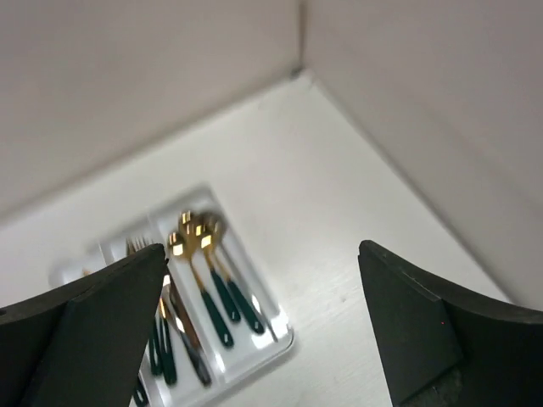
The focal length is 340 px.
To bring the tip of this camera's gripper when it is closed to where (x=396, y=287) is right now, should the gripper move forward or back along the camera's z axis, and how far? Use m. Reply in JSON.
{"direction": "back", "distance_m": 0.046}

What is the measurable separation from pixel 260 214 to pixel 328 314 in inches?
6.75

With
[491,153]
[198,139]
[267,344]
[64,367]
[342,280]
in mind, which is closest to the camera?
[64,367]

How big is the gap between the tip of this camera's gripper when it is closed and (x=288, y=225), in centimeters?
34.4

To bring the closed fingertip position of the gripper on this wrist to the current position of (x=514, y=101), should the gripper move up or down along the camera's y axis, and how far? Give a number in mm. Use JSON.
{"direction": "up", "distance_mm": 112}

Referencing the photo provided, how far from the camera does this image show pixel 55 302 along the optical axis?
83 millimetres

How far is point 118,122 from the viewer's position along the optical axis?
0.522 metres

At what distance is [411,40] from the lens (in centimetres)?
36.4

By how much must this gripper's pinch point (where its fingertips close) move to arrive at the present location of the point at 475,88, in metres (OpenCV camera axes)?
(0.202, -0.134, 0.174)

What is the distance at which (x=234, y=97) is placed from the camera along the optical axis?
23.80 inches

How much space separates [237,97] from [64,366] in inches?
22.82

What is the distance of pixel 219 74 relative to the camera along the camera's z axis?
545 mm

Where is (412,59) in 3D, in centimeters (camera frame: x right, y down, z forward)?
(15.9, -16.7, 37.9)

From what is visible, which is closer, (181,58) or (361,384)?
(361,384)

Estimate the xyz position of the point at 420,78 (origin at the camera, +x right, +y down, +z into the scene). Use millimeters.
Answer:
(170, -147, 383)

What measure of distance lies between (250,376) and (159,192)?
0.313 m

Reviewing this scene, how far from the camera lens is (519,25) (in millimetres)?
259

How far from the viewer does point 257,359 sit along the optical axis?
1.354 feet

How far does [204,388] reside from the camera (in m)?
0.404

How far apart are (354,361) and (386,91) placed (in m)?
0.352

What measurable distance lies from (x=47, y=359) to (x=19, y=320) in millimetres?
11

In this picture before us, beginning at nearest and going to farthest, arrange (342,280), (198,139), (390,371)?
(390,371), (342,280), (198,139)

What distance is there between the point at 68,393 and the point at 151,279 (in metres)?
0.055

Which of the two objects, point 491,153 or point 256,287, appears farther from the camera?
point 256,287

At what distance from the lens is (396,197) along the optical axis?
1.614 ft

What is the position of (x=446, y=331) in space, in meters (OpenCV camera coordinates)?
(0.038, 0.028, 0.073)
